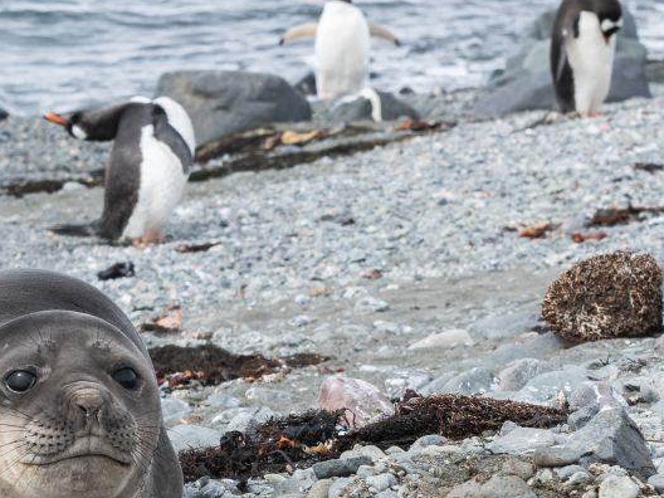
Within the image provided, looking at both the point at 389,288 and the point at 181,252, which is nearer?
the point at 389,288

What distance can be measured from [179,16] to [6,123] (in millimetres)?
8084

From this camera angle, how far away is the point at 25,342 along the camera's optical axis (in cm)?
501

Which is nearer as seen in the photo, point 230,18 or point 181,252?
point 181,252

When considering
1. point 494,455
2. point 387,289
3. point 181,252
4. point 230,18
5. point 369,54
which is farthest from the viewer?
point 230,18

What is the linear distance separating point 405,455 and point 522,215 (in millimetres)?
7157

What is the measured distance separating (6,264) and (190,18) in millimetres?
17430

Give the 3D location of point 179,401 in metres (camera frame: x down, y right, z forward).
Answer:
(0.74, -0.74, 8.44)

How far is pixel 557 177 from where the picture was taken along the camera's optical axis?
14110 millimetres

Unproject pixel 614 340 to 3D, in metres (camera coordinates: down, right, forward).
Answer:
(0.42, 1.29, 8.10)

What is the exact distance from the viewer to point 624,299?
8.13m

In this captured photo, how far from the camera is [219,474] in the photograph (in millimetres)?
6521

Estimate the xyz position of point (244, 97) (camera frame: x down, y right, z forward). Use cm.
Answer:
(-182, -105, 2093)

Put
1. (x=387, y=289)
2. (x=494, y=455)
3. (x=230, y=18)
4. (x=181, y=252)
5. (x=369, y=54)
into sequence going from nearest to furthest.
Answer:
(x=494, y=455), (x=387, y=289), (x=181, y=252), (x=369, y=54), (x=230, y=18)

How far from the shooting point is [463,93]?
24361 mm

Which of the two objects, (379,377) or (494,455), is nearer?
(494,455)

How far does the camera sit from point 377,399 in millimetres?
6989

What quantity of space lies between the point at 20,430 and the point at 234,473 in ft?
5.80

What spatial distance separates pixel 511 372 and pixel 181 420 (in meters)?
1.53

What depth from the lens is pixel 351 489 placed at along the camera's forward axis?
5.50 m

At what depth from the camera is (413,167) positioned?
51.6 ft

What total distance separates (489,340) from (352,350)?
824 millimetres

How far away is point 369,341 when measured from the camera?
9458mm
